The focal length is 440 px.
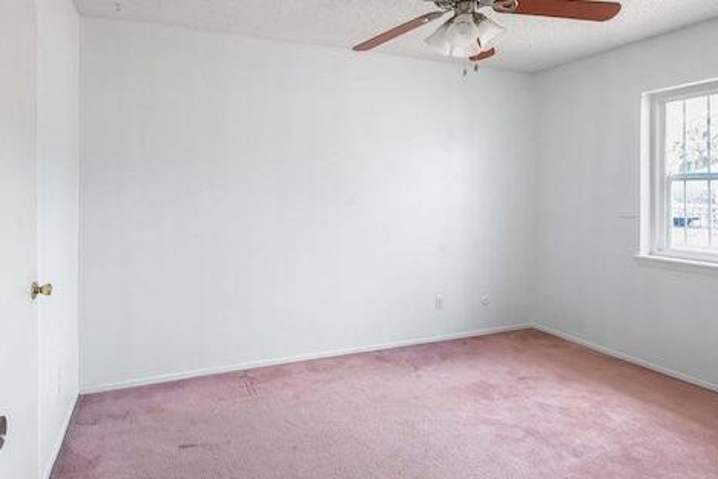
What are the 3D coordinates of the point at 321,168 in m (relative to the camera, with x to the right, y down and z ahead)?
(-0.33, -0.62, 3.71)

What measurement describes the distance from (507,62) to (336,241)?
2388 mm

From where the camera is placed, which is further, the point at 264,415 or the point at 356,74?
the point at 356,74

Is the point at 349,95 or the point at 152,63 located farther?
the point at 349,95

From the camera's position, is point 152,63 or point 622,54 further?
point 622,54

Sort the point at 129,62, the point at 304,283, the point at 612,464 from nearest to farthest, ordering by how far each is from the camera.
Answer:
the point at 612,464
the point at 129,62
the point at 304,283

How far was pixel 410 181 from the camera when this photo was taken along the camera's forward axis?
4.12 meters

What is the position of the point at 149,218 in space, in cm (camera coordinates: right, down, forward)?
(-155, -16, 316)

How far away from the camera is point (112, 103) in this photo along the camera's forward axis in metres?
2.98

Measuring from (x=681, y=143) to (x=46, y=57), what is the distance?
444cm

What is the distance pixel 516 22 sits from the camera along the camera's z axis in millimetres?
3165

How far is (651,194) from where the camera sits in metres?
3.83

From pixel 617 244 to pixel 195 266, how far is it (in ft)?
11.7

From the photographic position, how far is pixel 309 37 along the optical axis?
11.1 ft

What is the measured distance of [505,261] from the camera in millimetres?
4664

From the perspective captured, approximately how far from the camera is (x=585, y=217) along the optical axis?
425 centimetres

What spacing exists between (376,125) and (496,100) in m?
1.40

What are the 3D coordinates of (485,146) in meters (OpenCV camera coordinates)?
(1.26, -0.94, 4.45)

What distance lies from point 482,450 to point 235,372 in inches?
74.7

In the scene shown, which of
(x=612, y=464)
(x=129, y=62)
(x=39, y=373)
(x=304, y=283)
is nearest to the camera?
(x=39, y=373)

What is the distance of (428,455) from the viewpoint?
97.8 inches

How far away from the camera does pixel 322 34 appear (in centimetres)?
333

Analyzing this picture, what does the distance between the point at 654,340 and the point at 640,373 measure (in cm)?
31
